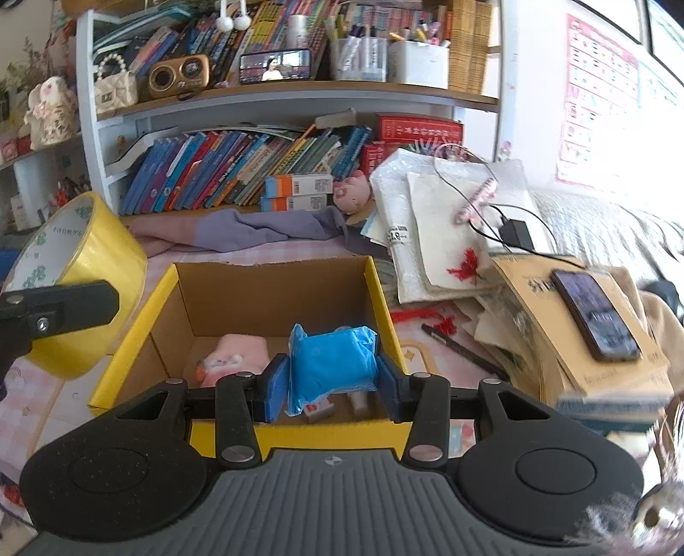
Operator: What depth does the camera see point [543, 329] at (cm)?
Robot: 26.3 cm
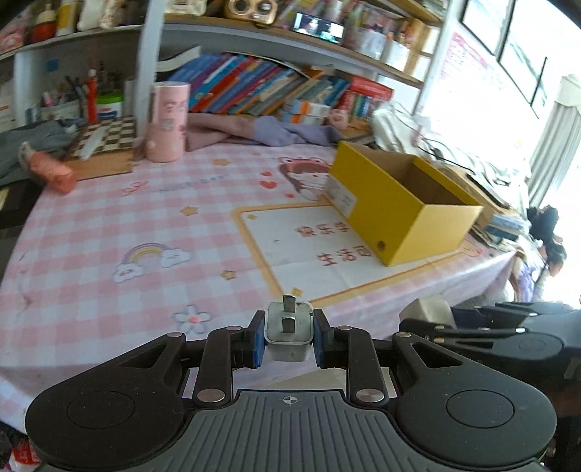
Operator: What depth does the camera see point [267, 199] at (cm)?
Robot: 45.6 cm
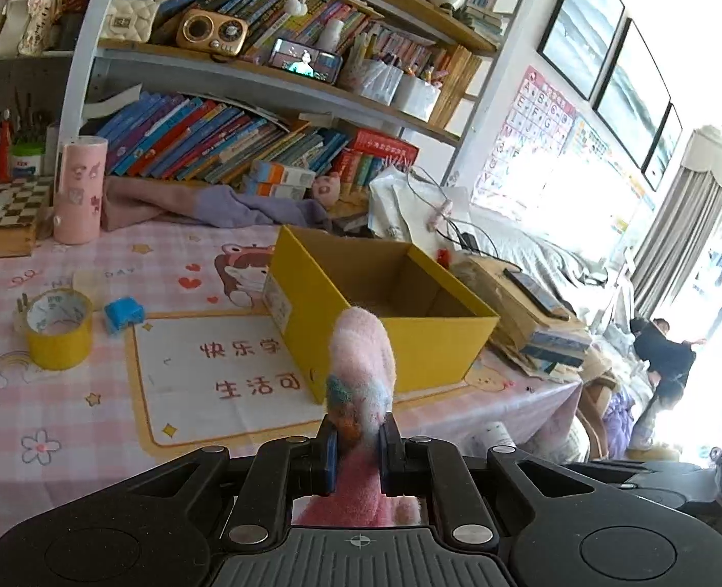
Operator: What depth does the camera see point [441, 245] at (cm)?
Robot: 80.9 cm
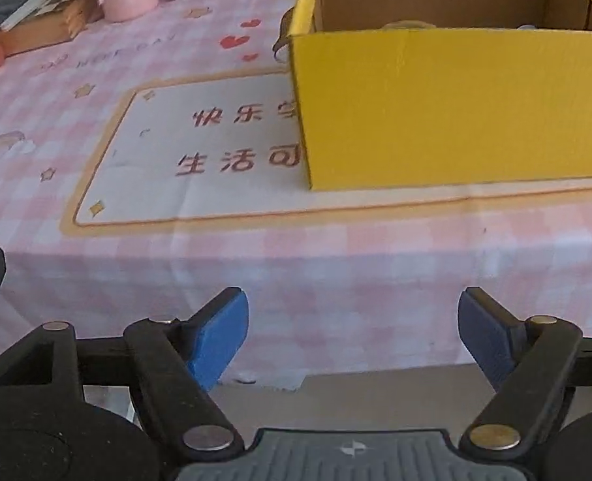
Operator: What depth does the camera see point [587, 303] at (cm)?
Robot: 31.3 cm
